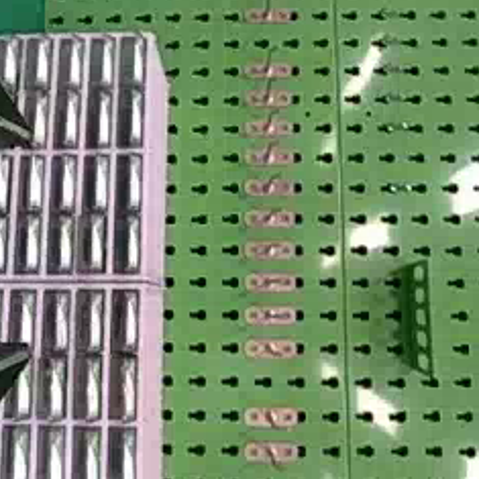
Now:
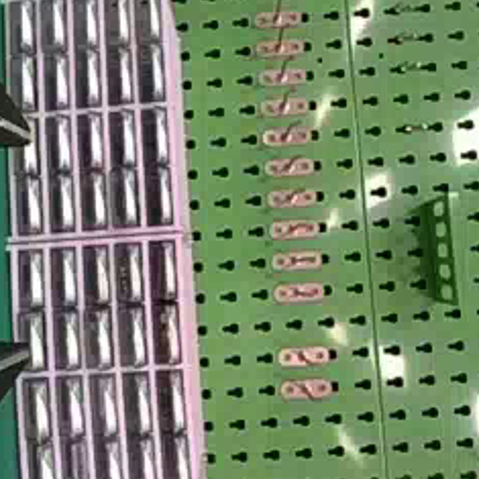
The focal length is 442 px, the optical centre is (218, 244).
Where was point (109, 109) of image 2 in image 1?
[84, 151]
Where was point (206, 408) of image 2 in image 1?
[166, 465]
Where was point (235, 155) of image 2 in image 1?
[216, 203]
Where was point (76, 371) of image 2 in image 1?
[25, 422]
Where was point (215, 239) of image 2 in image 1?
[188, 287]
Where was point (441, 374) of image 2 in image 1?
[415, 445]
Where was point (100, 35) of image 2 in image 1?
[84, 77]
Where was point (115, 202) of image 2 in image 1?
[82, 247]
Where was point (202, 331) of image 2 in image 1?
[168, 381]
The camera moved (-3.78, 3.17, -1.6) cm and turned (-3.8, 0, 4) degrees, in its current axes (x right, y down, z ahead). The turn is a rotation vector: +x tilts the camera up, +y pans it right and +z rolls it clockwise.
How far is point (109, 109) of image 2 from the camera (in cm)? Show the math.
In image 1: (84, 151)
Lens distortion: small
Corrected for the turn = (84, 151) rotated by (3.8, 0, -4) degrees = (75, 130)
Shift in x = 75 - 109 = -34 px
Pixels from centre = 75 - 218 = -143 px
Depth = (focal length × move right - pixels from centre × move ahead) / shift = (442 × (-3.78) - (-143) × (-1.6)) / (-34) = (-1670.76 - 228.8) / (-34) = -1899.56 / (-34) = 55.9 cm
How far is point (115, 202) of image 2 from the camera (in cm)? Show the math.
In image 1: (82, 247)
Lens distortion: small
Corrected for the turn = (82, 247) rotated by (3.8, 0, -4) degrees = (81, 227)
Shift in x = 81 - 115 = -34 px
Pixels from centre = 81 - 218 = -137 px
Depth = (focal length × move right - pixels from centre × move ahead) / shift = (442 × (-3.78) - (-137) × (-1.6)) / (-34) = (-1670.76 - 219.2) / (-34) = -1889.96 / (-34) = 55.6 cm
